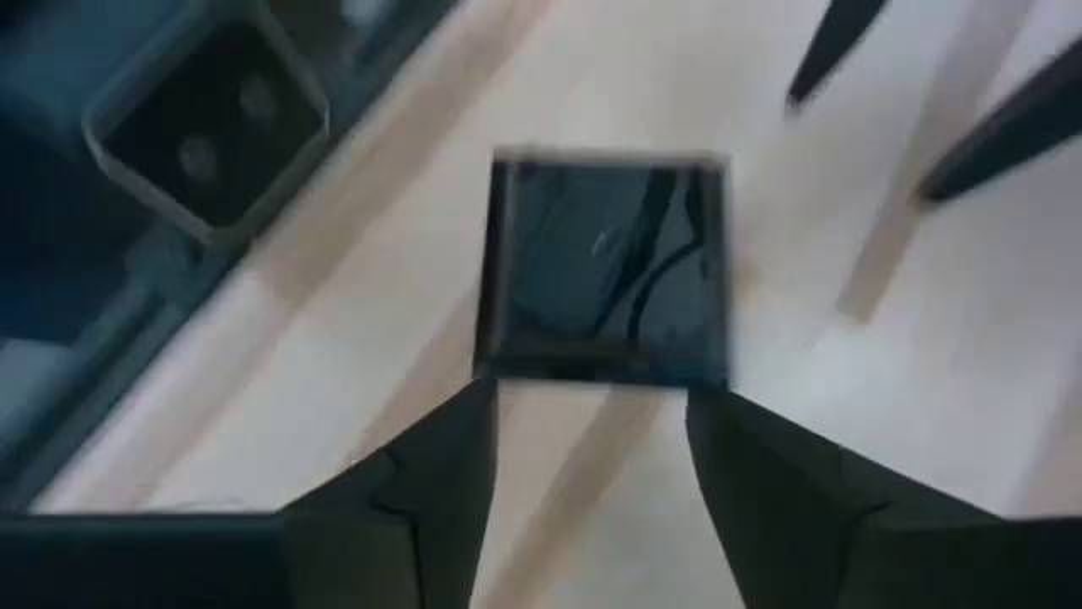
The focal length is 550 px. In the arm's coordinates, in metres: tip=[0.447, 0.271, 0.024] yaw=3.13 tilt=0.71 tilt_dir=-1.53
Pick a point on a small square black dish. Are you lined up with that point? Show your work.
Small square black dish: pixel (602, 312)
Spot straight below the gripper: (591, 415)
Offset right in the picture ≈ 0.003 m
Offset up in the picture ≈ 0.025 m
Picture right, in the arm's axes = (cos(yaw), sin(yaw)) = (cos(3.13), sin(3.13)) = (-1.000, 0.012)
Picture up, in the arm's axes = (-sin(yaw), cos(yaw)) = (-0.012, -1.000)
Move = offset right × picture right + offset up × picture up = 0.003 × (-1.000, 0.012) + 0.025 × (-0.012, -1.000) = (-0.003, -0.025) m
Target = tip + move = (0.447, 0.271) + (-0.003, -0.025) = (0.444, 0.246) m
Distance to move = √((-0.003)² + (-0.025)²) = 0.025 m
Lined up (within 0.02 m)? 0.025 ≥ 0.02, so no
